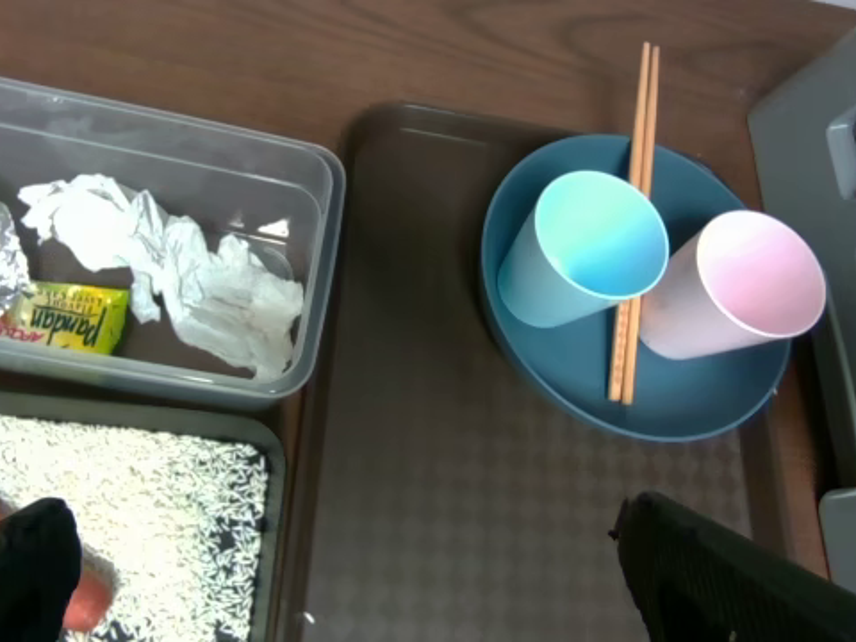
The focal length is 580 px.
Prompt: If this image were projected onto a thin translucent screen, which side of the light blue cup at <587, 255> would the pink cup at <765, 275> seem to be on, left or right, to someone standing beside the projector?
Response: right

Prompt: For the pink cup at <765, 275> to have a smaller x coordinate than the light blue cup at <587, 255>, which way must the x-axis increase across the image: right or left?
Response: left

Prompt: If the camera swivels sideways, in which direction, right or left, is the large round blue plate at <699, 395> lost before it is ever centred?
Response: left

